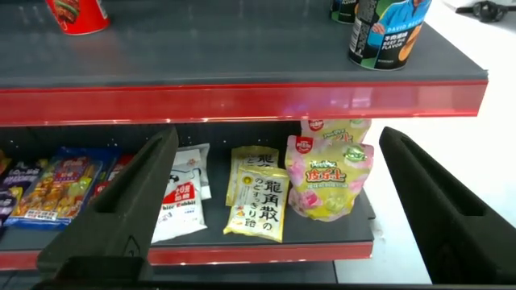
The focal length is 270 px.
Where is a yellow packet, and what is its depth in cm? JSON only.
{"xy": [262, 197], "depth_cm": 62.6}
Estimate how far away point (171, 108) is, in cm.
26.9
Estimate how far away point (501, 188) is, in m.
1.454
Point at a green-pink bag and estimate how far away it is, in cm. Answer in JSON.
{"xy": [330, 177], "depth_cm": 54.4}
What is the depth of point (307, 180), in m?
0.556
